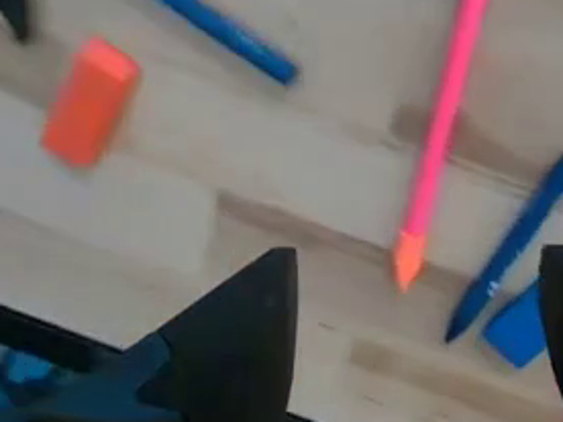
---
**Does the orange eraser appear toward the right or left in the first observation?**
left

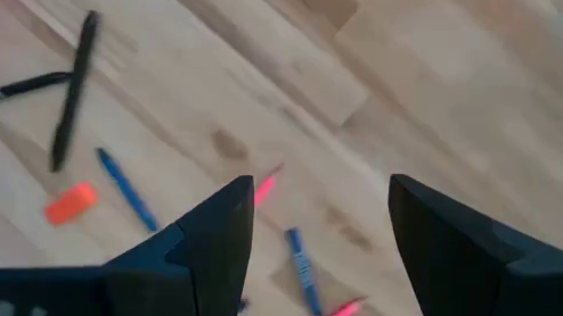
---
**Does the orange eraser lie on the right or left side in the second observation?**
left

